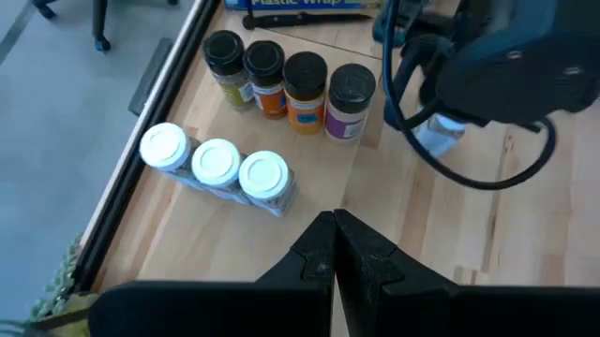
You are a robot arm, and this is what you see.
(1) To shift a zoomed-in viewing window from the white lid @ <263, 168> over to the white-lidded jar @ <167, 146>, would the window move right or left?
Solution: left
(2) In a NumPy image array indexed as img[row, col] with row 0 at the top, is the row index of the black-lidded spice jar @ <263, 55> larger than that of the white lid @ <263, 168>?
Solution: no
(3) To set a block down between the white lid @ <263, 168> and the white-lidded jar @ <167, 146> in the image, which side of the white-lidded jar @ <167, 146> should it go on, left or right?
Solution: right
(4) Does a band rising from the image's bottom edge touch the white-lidded jar @ <167, 146> before it touches the black-lidded spice jar @ <263, 55>?
Solution: yes
